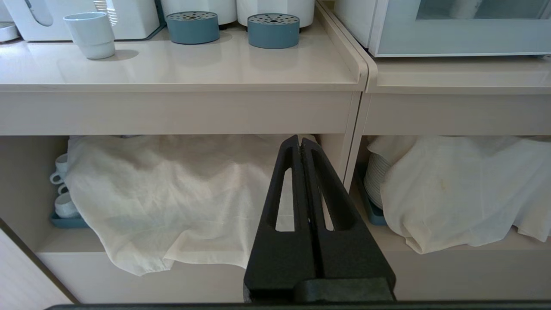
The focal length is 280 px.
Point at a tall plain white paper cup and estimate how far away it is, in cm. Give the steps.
Pixel: (88, 25)
Opposite edges: (73, 41), (111, 29)
Size in the image = √((111 − 73)² + (41 − 29)²) = 40 px
Actual size ≈ 7.3 cm
Depth = focal length × actual size / size in the image = 280 × 7.3 / 40 = 51.1 cm
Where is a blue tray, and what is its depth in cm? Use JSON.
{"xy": [376, 215], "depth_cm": 84.1}
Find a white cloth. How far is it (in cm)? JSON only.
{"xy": [169, 190], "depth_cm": 75.2}
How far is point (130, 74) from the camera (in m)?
0.498
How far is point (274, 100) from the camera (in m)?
0.486
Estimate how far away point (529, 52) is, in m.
0.550
